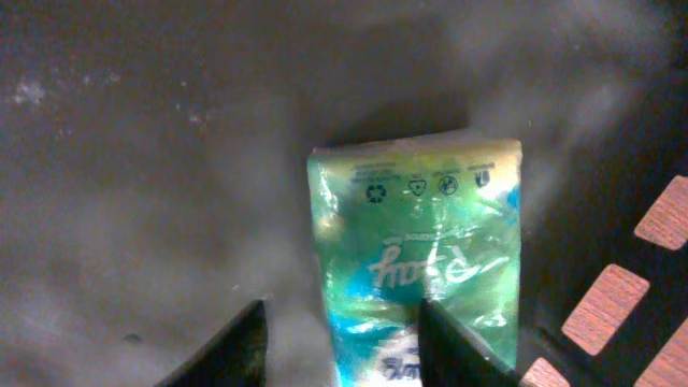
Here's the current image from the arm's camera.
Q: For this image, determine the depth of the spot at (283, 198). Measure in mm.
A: 107 millimetres
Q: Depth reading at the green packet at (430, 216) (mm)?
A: 85 millimetres
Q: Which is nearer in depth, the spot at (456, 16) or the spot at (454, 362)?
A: the spot at (454, 362)
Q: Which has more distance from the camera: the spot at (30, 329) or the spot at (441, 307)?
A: the spot at (30, 329)
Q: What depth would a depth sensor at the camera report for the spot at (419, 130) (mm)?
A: 106 millimetres
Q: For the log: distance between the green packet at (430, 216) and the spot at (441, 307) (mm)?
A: 23 millimetres
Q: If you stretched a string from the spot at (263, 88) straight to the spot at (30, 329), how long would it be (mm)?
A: 107 millimetres
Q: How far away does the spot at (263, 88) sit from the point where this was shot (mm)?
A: 99 millimetres
